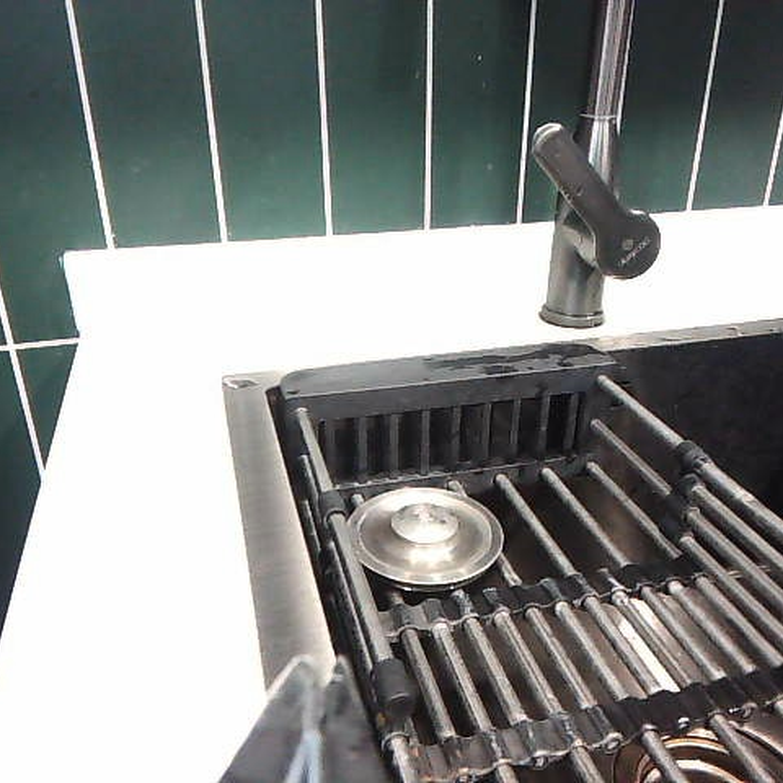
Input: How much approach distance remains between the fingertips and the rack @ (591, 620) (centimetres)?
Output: about 21 centimetres
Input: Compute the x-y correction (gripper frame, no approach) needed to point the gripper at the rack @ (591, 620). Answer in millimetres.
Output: right 107 millimetres, down 201 millimetres
